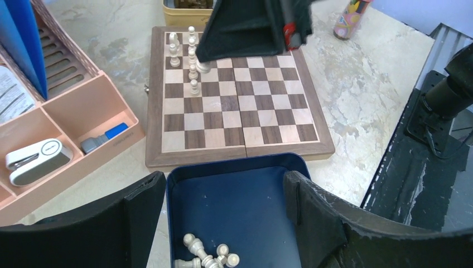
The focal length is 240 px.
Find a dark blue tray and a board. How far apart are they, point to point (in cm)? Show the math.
Dark blue tray: at (227, 202), depth: about 34.0 cm
Board: at (253, 115), depth: about 38.6 cm
Difference in the image plane: about 13.2 cm
Depth difference = 38.6 - 34.0 = 4.6 cm
Distance = sqrt(difference in the image plane^2 + depth difference^2) = sqrt(13.2^2 + 4.6^2) = 14.0 cm
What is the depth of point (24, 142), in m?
0.296
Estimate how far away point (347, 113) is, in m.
0.446
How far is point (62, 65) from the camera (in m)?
0.416
